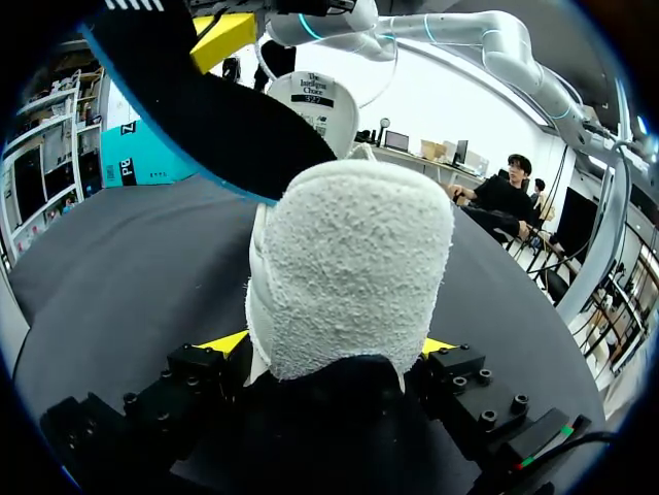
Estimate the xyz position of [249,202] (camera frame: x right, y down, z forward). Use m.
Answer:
(-0.118, -0.076, 0.310)

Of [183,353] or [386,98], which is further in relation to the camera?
[386,98]

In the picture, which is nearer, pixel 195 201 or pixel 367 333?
pixel 367 333

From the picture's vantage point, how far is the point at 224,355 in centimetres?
7.1

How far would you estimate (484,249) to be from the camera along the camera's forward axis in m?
0.307

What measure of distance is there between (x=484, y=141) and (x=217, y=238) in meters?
4.234

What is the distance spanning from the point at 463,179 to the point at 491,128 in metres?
1.321

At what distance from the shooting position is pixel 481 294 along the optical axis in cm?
20.1

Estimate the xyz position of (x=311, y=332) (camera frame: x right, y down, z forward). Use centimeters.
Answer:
(-0.5, 2.5, 6.5)

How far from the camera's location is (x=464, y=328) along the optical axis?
0.514ft

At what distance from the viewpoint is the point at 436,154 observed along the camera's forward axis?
2.589 metres

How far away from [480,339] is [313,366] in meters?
0.164

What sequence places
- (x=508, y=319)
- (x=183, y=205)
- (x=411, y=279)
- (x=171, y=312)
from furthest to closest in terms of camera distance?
(x=183, y=205) → (x=508, y=319) → (x=171, y=312) → (x=411, y=279)

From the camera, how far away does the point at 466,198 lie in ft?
4.736

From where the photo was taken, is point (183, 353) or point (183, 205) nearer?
point (183, 353)

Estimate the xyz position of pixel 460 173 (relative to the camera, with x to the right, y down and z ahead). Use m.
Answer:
(1.927, -1.139, 2.572)

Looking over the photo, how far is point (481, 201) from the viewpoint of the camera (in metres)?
1.385

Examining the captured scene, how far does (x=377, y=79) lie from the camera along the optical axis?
2311 mm

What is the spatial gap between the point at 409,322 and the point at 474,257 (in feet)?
0.930

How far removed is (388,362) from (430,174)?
3386 mm

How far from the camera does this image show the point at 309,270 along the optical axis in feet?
0.199

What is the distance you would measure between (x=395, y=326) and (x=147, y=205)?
38.9 cm

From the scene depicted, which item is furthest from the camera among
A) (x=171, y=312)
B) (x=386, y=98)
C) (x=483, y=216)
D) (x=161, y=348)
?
(x=386, y=98)
